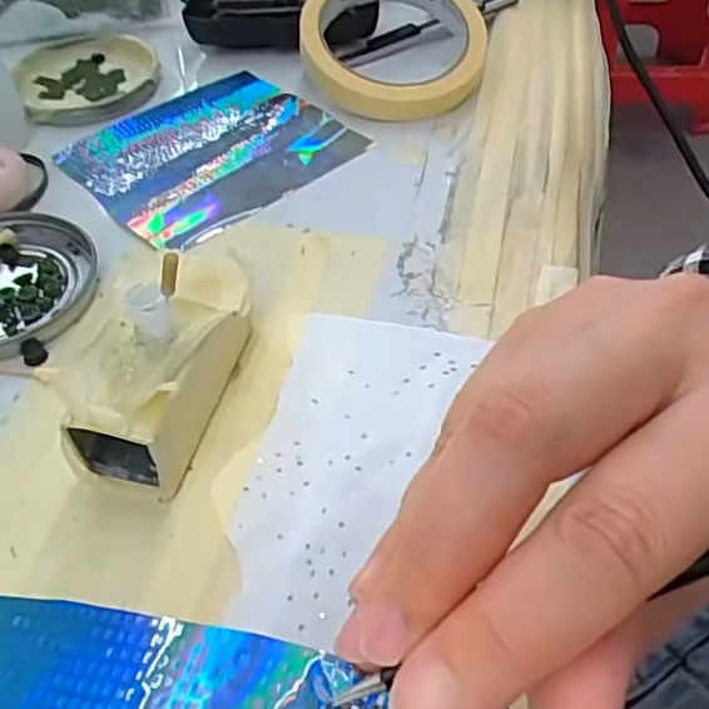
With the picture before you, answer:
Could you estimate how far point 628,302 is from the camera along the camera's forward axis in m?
0.14

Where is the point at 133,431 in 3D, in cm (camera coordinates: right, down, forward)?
(-6.4, 2.2, 21.1)

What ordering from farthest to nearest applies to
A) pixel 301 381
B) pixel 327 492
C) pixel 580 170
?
pixel 580 170, pixel 301 381, pixel 327 492

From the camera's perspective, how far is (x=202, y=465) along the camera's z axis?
9.47 inches

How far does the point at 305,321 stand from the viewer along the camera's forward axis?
28.3cm

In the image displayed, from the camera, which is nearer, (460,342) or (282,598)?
(282,598)

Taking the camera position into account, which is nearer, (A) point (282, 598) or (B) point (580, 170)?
(A) point (282, 598)

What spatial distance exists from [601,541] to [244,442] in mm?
152

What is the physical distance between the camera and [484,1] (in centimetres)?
44.1

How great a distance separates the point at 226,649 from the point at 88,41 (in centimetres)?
39.9

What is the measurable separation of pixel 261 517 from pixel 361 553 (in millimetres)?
33

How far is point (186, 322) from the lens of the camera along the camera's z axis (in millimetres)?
240

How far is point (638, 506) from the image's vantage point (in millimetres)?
114

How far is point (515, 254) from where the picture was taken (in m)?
0.31

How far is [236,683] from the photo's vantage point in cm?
13.5

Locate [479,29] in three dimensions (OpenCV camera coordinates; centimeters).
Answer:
(6.6, -17.3, 39.0)

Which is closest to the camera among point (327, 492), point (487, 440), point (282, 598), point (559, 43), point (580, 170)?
point (487, 440)

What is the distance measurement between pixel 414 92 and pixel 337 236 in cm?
10.3

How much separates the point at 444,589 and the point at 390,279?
0.619 ft

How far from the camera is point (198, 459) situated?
9.54 inches

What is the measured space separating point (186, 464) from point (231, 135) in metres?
0.20

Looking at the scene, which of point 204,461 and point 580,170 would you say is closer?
point 204,461

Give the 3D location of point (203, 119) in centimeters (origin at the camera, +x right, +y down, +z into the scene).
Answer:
(-7.9, -12.3, 38.2)
